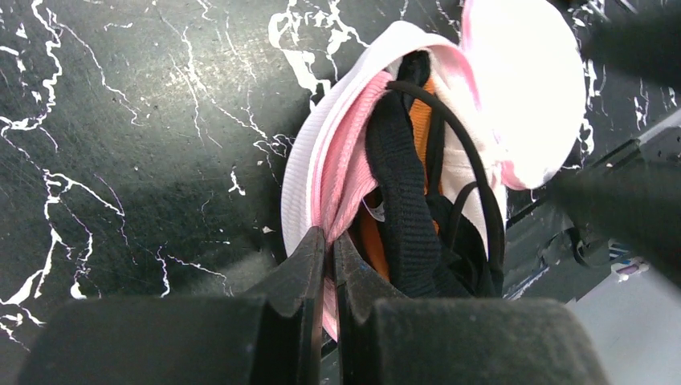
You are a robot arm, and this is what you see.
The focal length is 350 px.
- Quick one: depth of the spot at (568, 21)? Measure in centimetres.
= 31.1
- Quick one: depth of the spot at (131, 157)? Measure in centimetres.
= 18.7
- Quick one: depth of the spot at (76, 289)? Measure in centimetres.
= 18.4
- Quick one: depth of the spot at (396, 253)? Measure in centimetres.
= 14.2
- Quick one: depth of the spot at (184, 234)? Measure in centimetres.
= 20.3
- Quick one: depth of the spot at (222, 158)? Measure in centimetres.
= 20.6
